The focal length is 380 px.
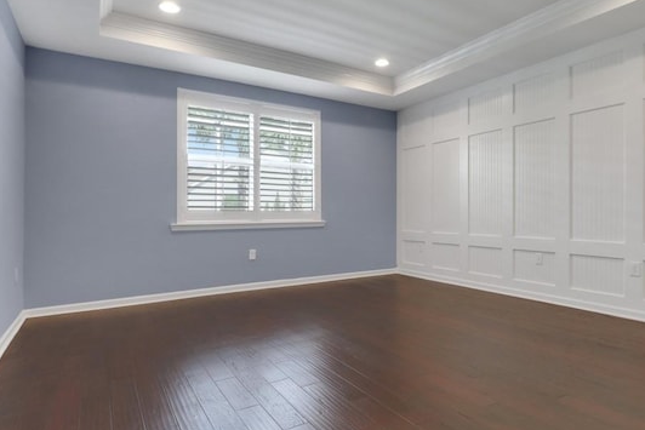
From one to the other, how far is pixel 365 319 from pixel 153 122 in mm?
2973

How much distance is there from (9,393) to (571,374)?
3004 millimetres

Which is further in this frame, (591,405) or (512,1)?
(512,1)

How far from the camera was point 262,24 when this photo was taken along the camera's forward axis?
3580 mm

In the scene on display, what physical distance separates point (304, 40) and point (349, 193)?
7.07ft

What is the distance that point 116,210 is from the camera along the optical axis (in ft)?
12.8

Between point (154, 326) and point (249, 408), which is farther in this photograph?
point (154, 326)

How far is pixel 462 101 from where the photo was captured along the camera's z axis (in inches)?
187

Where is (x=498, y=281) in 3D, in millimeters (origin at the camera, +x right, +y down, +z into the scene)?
(2068, 781, 4281)

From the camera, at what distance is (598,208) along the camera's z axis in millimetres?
3392

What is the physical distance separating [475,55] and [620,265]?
248cm

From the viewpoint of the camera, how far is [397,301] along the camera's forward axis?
155 inches

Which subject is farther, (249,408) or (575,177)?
(575,177)

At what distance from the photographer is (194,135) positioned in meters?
4.32

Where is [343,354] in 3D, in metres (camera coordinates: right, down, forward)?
(0.14, 0.92, 2.44)

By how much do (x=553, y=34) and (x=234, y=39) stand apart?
2.99m

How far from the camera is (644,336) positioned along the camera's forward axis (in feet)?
8.74

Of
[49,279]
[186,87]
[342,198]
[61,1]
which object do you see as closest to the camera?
[61,1]

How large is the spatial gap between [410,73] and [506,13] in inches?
60.0

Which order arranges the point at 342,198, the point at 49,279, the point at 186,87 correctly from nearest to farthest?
the point at 49,279 → the point at 186,87 → the point at 342,198

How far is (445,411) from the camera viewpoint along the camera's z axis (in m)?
1.69

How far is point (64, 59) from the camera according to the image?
12.2 ft

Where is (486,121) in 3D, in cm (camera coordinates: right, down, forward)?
(197, -112, 446)
